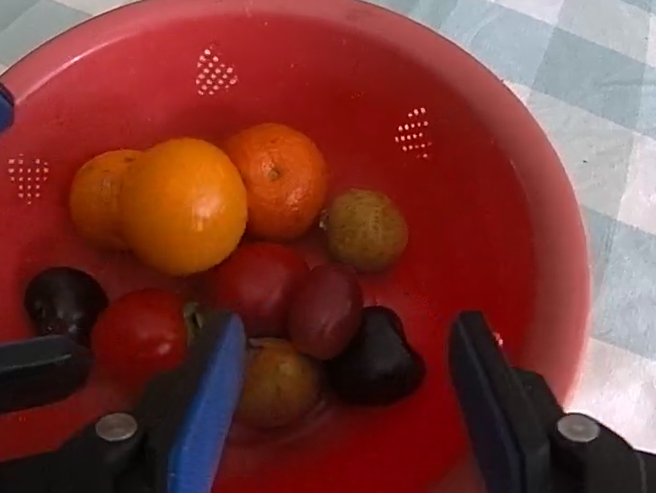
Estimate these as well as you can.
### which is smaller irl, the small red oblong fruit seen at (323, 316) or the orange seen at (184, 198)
The small red oblong fruit.

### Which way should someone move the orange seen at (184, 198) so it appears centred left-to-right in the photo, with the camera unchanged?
Right.

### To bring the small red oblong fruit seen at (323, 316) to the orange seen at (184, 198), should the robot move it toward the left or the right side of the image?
Left.

